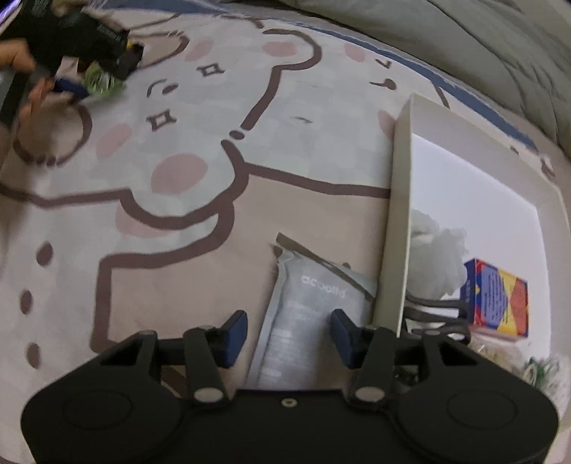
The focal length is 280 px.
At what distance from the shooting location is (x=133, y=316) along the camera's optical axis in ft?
0.512

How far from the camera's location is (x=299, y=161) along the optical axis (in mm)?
237

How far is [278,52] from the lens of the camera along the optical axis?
0.983 feet

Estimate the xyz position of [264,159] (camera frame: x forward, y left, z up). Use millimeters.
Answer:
(232, 18, 62)

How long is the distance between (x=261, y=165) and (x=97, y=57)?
20.5 centimetres

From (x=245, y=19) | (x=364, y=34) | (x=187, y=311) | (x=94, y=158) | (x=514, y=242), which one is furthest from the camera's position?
(x=364, y=34)

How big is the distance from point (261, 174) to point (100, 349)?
0.182m

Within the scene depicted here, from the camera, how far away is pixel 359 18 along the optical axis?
403 mm

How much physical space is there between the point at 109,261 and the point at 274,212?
129mm

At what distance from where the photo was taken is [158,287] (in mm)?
168

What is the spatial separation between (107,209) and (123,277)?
6.3cm

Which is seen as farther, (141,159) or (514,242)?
(514,242)

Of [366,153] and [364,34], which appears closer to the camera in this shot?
[366,153]

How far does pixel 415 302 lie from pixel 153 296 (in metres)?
0.168

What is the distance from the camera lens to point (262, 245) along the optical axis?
195 mm

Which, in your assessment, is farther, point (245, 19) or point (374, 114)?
point (245, 19)

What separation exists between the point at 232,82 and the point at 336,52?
0.151 m

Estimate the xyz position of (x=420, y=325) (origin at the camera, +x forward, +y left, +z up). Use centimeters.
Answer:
(14.6, -8.3, -5.6)

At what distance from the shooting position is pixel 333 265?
180 mm

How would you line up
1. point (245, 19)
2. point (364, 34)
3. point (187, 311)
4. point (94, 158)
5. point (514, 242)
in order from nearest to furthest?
point (187, 311) → point (94, 158) → point (514, 242) → point (245, 19) → point (364, 34)

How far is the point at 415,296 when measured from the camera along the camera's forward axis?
15.4 centimetres

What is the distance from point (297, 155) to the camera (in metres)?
0.240

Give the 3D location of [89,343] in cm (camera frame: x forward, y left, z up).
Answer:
(14.1, 13.4, -7.3)
